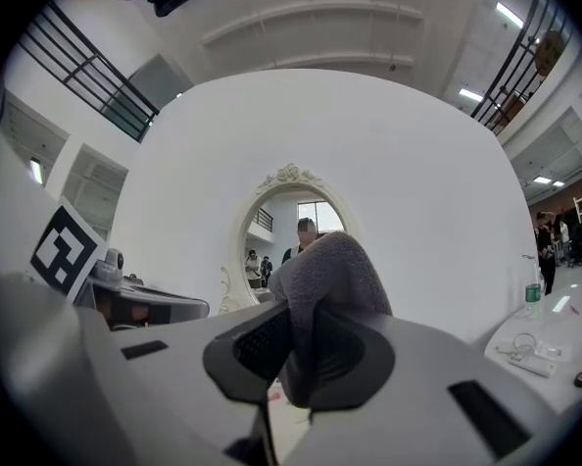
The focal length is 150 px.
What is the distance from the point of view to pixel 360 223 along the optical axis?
51.8 centimetres

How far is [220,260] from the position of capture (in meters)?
0.628

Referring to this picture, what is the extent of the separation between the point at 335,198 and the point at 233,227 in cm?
45.4

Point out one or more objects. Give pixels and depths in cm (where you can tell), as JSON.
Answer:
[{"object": "mirror", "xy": [275, 234]}, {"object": "cloth", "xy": [327, 277], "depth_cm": 8.9}]

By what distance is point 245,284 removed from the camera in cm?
60.9

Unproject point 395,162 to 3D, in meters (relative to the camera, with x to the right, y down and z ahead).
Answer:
(0.463, -0.315, 0.535)

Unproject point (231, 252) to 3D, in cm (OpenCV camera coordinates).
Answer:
(-25.6, 8.5, 62.0)

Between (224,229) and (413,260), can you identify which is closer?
(413,260)

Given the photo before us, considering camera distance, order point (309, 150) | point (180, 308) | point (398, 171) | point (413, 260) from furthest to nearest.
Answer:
1. point (309, 150)
2. point (398, 171)
3. point (413, 260)
4. point (180, 308)

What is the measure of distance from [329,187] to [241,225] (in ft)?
1.342

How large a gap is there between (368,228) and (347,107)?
73.3 cm

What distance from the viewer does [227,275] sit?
0.605 meters

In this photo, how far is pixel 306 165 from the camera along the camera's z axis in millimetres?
626

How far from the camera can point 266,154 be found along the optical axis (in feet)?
2.279

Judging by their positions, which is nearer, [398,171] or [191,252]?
[398,171]

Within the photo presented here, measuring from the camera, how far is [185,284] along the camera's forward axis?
649mm

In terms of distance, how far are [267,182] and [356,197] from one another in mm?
383

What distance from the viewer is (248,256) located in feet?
2.152
